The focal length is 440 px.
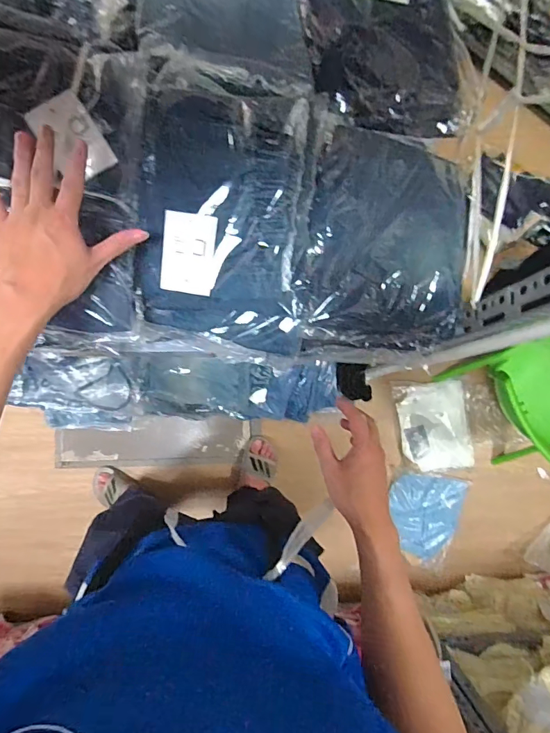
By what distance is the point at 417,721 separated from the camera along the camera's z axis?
1.324ft

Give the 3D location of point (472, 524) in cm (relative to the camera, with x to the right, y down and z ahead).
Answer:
(68.0, 54.4, 149.8)

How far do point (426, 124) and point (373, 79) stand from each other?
103 millimetres

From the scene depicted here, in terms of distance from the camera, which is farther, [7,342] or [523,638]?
[523,638]

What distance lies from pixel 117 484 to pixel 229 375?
688 mm

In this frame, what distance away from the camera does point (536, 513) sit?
1.53m

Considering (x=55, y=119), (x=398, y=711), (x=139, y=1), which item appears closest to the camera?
(x=398, y=711)

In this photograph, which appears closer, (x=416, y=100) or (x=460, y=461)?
(x=416, y=100)

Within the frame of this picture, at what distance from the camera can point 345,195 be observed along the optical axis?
55.4 cm

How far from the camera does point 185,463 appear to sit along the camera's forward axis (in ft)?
4.82

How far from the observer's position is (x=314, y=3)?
0.63m

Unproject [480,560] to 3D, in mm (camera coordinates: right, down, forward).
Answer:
(700, 659, 1478)

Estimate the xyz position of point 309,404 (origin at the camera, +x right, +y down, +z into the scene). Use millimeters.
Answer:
(87, 96, 1100)

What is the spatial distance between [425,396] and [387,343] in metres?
0.97

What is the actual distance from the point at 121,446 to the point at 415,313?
1.20 meters

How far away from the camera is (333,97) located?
2.022 feet

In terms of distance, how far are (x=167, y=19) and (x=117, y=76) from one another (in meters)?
0.18

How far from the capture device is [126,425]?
1.15 metres

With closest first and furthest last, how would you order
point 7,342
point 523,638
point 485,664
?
point 7,342 < point 485,664 < point 523,638

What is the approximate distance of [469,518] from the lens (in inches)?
59.04

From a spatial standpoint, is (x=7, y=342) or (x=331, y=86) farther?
(x=331, y=86)

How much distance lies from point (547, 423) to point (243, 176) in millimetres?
1249

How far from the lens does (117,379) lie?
965 mm
